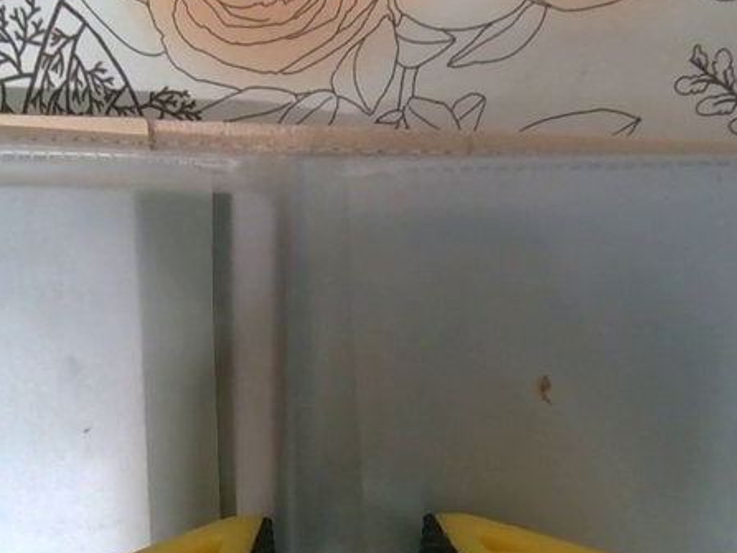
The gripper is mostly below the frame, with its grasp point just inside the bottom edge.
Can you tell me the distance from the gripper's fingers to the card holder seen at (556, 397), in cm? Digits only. 3.6
